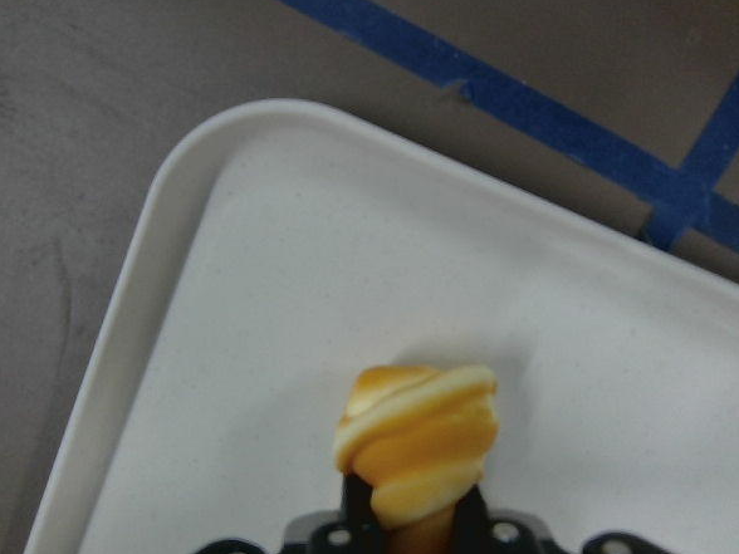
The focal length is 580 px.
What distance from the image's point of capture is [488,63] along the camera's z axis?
0.139 meters

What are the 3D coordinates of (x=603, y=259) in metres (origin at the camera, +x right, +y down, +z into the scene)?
(0.057, -0.004, 0.142)

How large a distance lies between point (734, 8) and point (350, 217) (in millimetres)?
101

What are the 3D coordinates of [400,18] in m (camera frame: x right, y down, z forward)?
(0.007, -0.061, 0.138)

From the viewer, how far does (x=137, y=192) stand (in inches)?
5.85

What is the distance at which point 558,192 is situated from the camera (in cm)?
14.4

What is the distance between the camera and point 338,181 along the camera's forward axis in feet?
0.470

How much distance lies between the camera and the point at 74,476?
15.7cm

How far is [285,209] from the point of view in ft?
0.477

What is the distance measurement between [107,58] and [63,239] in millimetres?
48

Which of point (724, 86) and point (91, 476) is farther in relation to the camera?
point (91, 476)

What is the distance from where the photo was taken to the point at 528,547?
110 mm

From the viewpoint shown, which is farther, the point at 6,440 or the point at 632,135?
the point at 6,440

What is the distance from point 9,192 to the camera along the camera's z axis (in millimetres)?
150

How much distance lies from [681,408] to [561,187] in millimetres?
64

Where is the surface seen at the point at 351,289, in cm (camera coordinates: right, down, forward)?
(-0.5, 0.3, 14.8)

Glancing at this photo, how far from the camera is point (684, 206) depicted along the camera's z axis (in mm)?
142

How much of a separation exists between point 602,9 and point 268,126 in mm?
83

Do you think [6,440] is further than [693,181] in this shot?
Yes

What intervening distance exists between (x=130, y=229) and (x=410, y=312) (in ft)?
0.247

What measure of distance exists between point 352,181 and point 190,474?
9.1 centimetres
